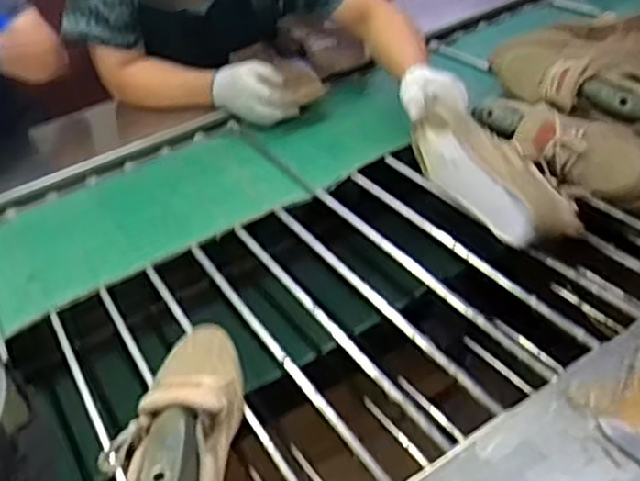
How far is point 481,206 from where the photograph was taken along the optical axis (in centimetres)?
92.1

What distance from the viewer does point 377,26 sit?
1243mm

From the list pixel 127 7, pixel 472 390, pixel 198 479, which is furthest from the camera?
pixel 127 7

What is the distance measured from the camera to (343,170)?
1136mm

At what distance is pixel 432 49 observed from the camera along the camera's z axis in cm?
151.3

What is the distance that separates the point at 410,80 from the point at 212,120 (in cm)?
42.8

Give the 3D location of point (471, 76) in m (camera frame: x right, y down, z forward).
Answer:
(0.269, -0.291, 1.236)

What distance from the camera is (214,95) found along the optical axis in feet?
4.26

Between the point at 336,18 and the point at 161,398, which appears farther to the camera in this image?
the point at 336,18

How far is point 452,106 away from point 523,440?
504 mm

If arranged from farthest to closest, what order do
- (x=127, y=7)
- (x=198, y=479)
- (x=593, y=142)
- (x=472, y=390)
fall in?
(x=127, y=7) → (x=593, y=142) → (x=472, y=390) → (x=198, y=479)

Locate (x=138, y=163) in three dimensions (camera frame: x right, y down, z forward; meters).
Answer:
(-0.320, -0.136, 1.237)

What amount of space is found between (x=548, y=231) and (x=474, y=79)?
0.40 m

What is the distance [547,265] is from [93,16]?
91.0 cm

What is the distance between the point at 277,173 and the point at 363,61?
1.046 feet

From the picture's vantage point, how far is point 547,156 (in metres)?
1.00

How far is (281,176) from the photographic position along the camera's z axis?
45.71 inches

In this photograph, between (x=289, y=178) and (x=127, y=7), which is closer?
(x=289, y=178)

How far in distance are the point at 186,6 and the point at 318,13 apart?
25.5 centimetres

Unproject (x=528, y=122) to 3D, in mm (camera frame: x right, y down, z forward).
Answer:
(299, -170, 1007)

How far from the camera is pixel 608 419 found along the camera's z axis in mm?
664

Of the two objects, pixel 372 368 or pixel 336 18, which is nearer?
pixel 372 368

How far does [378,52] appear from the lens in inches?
50.48
